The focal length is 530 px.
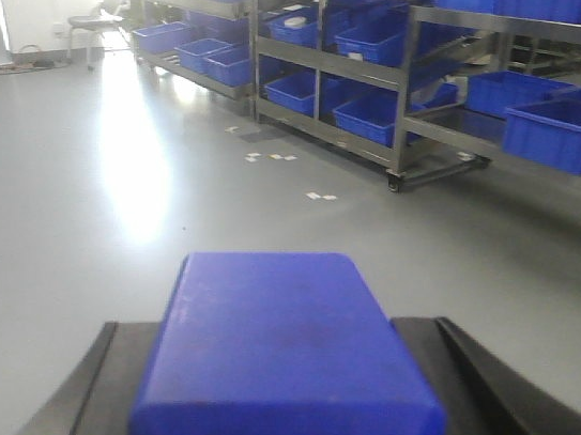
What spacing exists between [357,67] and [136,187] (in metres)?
1.24

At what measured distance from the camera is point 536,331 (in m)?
1.65

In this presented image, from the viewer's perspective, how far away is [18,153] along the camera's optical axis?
9.665 feet

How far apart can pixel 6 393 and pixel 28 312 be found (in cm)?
35.6

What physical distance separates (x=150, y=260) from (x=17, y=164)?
1316 mm

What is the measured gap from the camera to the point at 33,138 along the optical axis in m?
3.17

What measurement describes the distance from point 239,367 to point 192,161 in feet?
9.37

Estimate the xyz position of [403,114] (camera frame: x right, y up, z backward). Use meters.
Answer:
(0.507, 0.462, -2.393)

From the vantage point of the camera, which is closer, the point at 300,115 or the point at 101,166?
the point at 101,166

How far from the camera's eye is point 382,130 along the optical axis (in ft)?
8.46

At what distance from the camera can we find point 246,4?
3427 millimetres

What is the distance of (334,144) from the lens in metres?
3.13

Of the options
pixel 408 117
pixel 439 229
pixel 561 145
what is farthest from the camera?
pixel 408 117

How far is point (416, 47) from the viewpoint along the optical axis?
2288 mm

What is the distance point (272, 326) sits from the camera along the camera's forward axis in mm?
94

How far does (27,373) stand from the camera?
1.46 m

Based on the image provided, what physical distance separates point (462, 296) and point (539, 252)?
1.545 feet

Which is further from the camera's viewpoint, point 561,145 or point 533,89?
point 533,89

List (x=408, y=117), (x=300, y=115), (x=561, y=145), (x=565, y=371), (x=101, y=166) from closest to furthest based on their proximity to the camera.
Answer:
(x=565, y=371)
(x=561, y=145)
(x=408, y=117)
(x=101, y=166)
(x=300, y=115)

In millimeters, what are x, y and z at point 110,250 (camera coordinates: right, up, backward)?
(-697, -129, -2041)

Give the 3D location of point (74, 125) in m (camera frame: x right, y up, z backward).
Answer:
(-1.393, 0.594, -3.385)

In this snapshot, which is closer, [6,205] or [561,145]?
[561,145]

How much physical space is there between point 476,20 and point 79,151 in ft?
7.06
